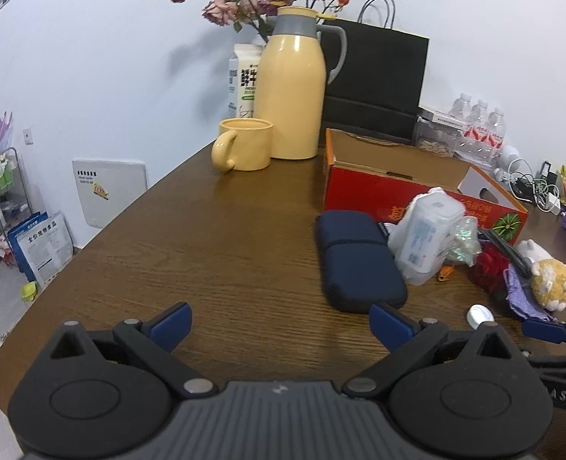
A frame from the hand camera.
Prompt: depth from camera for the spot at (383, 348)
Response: 19.7 cm.

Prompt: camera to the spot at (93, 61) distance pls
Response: 70.0 cm.

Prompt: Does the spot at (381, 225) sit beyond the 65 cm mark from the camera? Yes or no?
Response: No.

